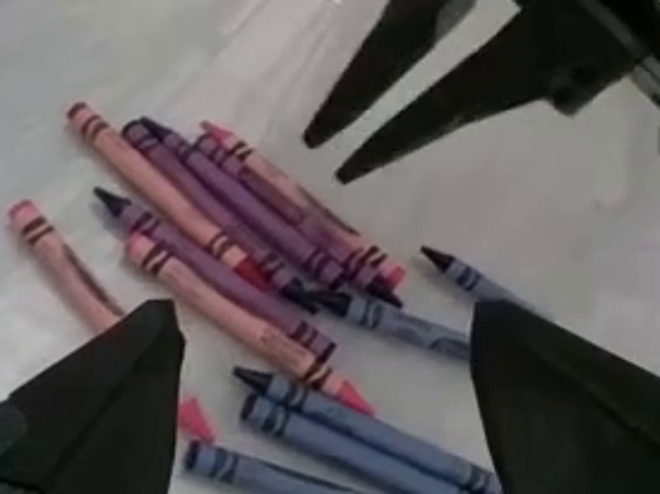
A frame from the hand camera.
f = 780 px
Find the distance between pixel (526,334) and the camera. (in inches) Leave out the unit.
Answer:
3.7
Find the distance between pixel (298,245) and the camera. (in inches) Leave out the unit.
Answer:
10.2
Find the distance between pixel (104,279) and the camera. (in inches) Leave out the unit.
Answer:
9.0
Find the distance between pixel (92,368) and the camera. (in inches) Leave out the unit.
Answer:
3.2
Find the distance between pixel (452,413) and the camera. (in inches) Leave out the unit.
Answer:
10.1
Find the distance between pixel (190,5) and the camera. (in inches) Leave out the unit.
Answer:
12.8
